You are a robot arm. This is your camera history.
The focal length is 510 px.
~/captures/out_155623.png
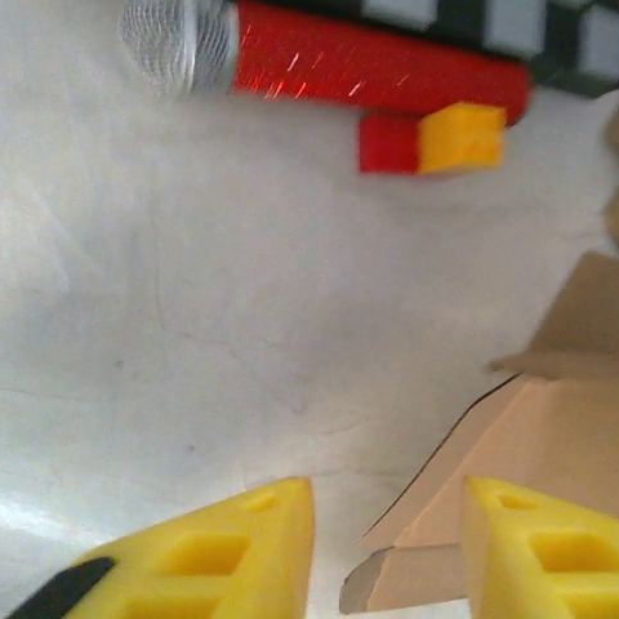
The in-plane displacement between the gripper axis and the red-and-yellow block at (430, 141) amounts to three centimetres right and three centimetres up.
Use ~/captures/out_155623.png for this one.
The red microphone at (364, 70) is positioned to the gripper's left.
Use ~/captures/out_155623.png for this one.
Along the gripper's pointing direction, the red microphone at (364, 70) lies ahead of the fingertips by twenty-two centimetres.
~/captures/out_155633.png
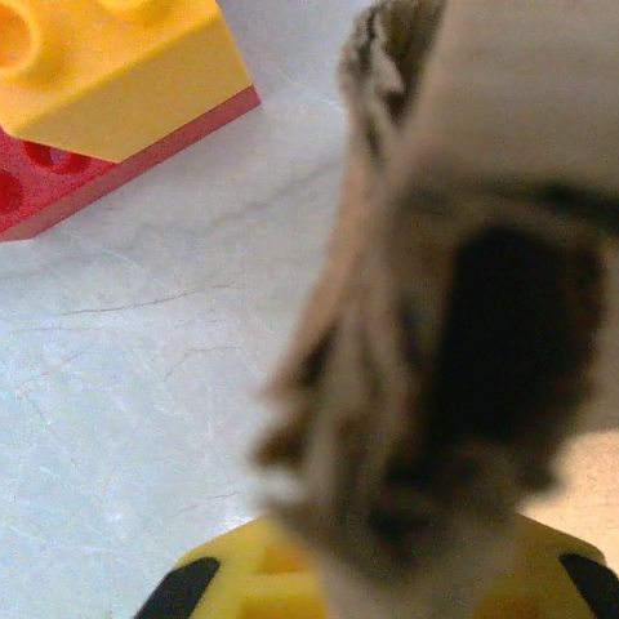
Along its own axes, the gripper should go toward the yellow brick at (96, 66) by four centimetres left and seven centimetres up.
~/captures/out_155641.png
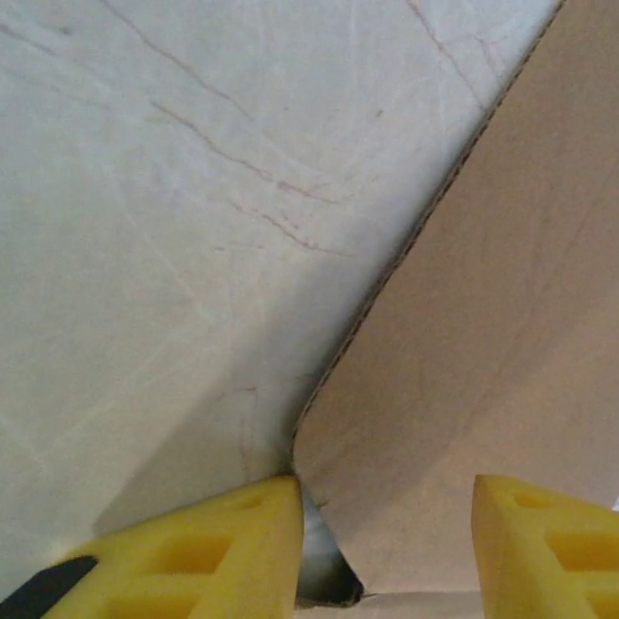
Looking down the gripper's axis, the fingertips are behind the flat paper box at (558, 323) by seven centimetres.
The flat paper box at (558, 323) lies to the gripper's right.
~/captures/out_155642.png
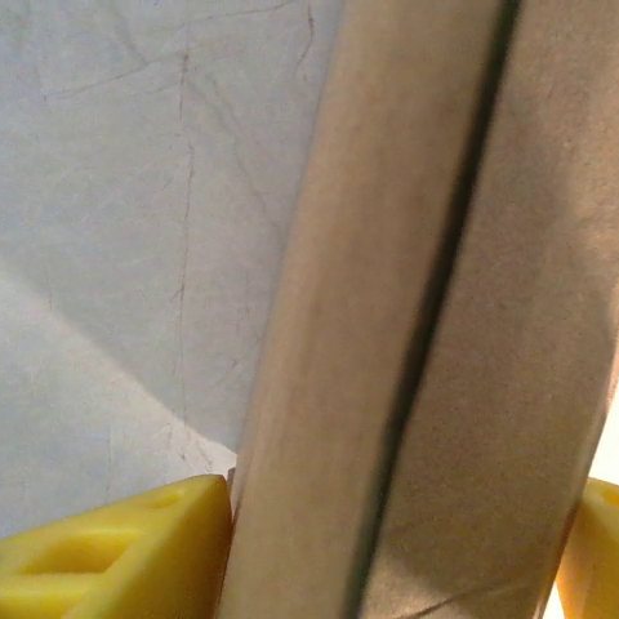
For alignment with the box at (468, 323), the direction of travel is right.
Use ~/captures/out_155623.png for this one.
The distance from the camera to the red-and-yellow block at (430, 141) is twenty-nine centimetres.
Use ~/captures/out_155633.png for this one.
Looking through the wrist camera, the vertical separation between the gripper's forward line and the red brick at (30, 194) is five centimetres up.
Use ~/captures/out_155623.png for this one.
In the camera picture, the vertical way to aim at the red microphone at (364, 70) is up.
